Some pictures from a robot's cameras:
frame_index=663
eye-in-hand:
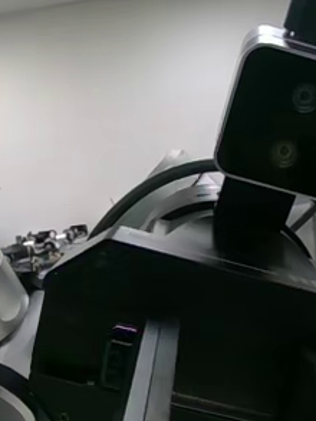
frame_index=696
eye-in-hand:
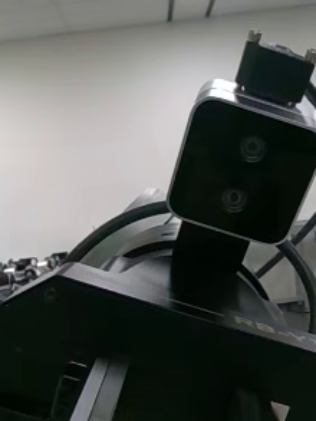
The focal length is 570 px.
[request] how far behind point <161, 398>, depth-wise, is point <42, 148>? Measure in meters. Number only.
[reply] 4.77
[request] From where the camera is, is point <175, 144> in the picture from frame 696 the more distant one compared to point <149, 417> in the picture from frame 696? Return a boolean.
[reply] True
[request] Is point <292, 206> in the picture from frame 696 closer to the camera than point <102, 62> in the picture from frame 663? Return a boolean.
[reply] True
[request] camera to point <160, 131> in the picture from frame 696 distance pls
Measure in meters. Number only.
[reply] 4.92
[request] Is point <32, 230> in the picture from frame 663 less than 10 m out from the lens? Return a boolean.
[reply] True
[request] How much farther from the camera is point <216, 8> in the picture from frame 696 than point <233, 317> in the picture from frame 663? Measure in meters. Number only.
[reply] 4.64
